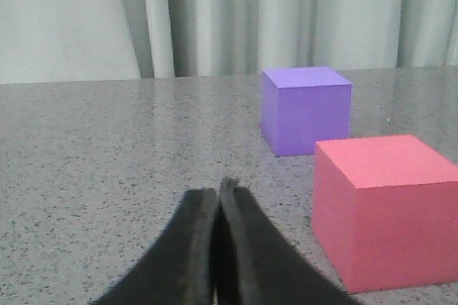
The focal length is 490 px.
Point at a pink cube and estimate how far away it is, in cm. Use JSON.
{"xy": [390, 218], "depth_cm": 23.8}
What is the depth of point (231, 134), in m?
0.454
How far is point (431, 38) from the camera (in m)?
0.682
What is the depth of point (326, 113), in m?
0.399
